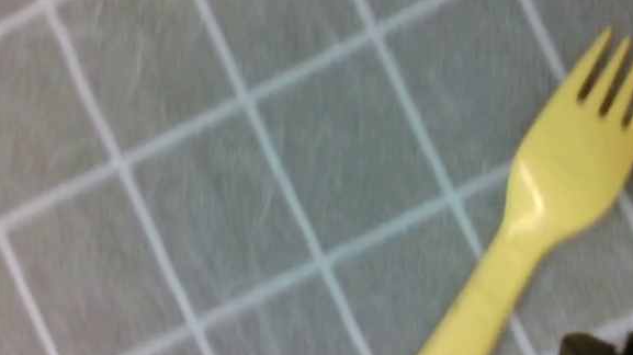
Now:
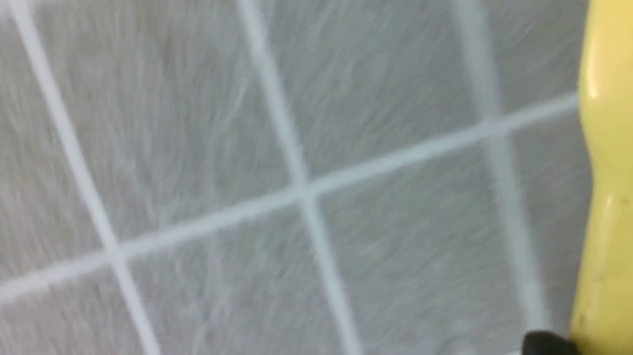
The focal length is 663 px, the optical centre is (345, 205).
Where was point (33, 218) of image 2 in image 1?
[140, 308]
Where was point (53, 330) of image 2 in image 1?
out of view
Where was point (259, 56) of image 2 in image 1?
[277, 174]
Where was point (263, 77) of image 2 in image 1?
[282, 187]
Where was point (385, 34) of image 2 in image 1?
[360, 146]
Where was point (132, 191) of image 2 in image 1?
[203, 279]
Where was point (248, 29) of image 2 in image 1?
[268, 158]
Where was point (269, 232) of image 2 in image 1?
[300, 297]
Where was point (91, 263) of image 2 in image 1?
[180, 335]
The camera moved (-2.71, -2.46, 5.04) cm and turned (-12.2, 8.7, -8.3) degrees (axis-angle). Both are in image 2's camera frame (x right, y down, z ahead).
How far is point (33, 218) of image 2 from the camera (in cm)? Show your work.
In image 1: (140, 308)
Lens distortion: small
Without the rotation = (140, 308) rotated by (12.2, -8.7, 8.3) degrees = (22, 128)
Shift in y = 128 - 218 = -90 px
Pixels from centre = 128 - 205 = -77 px
Depth = (focal length * move down - pixels from centre * move ahead) / shift = (663 * (-2.46) - (-77) * 5.04) / (-90) = (-1630.98 - (-388.08)) / (-90) = -1242.9 / (-90) = 13.8 cm
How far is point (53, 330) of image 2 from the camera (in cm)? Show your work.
In image 1: out of view, so can't triangulate
Estimated depth: about 14.2 cm
